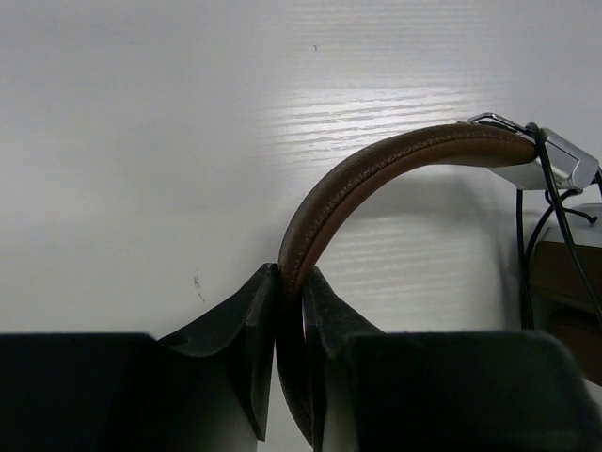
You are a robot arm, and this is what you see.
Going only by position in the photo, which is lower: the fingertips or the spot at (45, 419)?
The spot at (45, 419).

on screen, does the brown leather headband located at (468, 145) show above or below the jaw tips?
Above.

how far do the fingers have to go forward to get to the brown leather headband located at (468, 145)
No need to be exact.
2 cm.

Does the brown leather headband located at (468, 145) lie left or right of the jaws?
Right.

